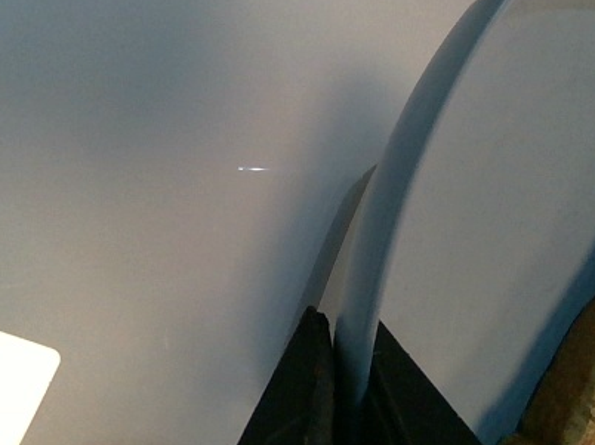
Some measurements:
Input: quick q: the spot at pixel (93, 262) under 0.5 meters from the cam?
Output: yes
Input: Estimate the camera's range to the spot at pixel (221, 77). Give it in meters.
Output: about 0.420 meters
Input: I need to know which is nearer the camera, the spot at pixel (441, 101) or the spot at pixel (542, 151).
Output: the spot at pixel (441, 101)
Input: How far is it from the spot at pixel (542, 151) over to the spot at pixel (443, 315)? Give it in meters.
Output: about 0.046 meters
